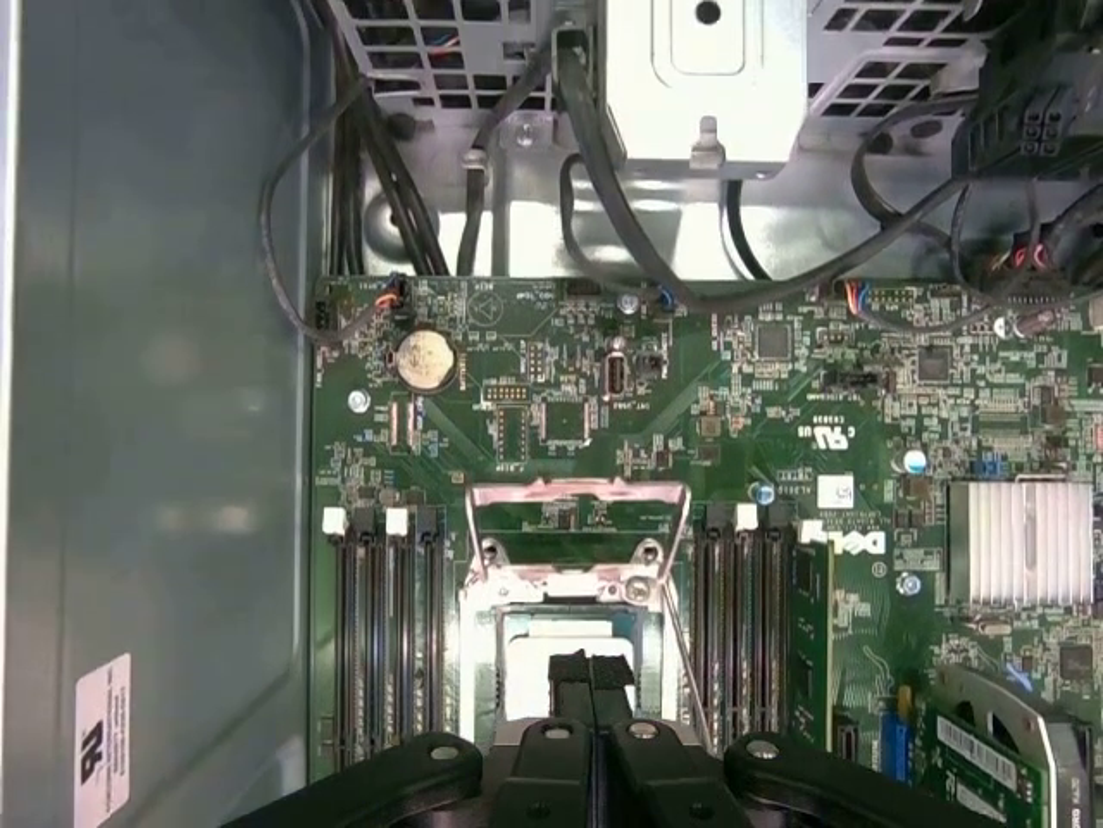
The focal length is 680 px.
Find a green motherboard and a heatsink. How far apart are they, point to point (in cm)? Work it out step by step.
Green motherboard: at (821, 435), depth ≈ 24.6 cm
Heatsink: at (1021, 535), depth ≈ 23.7 cm
Difference across the image ≈ 7.6 cm
Depth difference = 24.6 − 23.7 = 0.9 cm
Distance = √(difference across the image² + depth difference²) = √(7.6² + 0.9²) = 7.7 cm
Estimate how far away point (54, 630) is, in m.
0.118
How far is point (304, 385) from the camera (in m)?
0.237
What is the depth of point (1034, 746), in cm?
17.8
